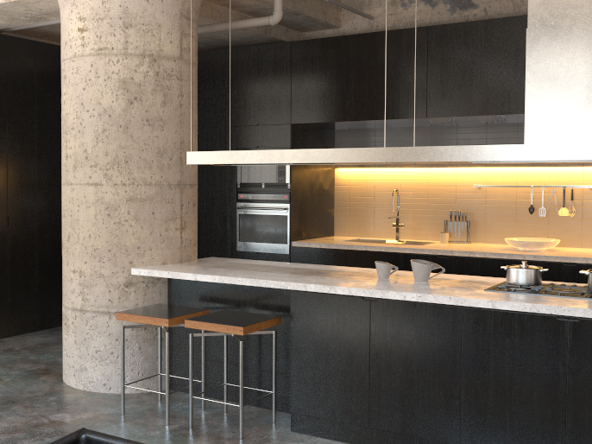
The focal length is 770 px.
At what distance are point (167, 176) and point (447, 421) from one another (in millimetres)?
2674

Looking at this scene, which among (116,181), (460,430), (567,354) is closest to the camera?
(567,354)

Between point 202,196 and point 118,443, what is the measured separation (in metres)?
6.15

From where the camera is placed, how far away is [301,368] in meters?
4.80

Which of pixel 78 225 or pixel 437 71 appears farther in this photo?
pixel 437 71

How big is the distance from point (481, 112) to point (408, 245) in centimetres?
150

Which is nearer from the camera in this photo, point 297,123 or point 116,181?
point 116,181

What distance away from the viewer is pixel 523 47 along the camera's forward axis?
675cm

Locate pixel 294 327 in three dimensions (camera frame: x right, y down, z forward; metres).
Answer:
(-0.01, 0.66, 4.81)

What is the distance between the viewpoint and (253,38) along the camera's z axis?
8457 millimetres

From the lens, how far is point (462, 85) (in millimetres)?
7026

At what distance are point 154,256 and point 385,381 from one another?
2051mm

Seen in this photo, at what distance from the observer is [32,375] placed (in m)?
6.09

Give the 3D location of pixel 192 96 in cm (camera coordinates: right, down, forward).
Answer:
(-81, -98, 592)

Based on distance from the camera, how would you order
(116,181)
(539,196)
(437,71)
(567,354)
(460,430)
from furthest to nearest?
(539,196) → (437,71) → (116,181) → (460,430) → (567,354)

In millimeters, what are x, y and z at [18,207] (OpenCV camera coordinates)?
(-2810, -144, 7581)

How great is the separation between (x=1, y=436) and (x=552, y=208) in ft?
18.0

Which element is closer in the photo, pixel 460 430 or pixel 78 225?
pixel 460 430

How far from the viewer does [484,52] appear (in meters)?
6.92

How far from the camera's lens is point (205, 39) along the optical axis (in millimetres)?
8481

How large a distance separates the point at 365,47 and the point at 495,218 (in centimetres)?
219

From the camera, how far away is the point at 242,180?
8257 millimetres

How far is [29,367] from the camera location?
6.35 meters
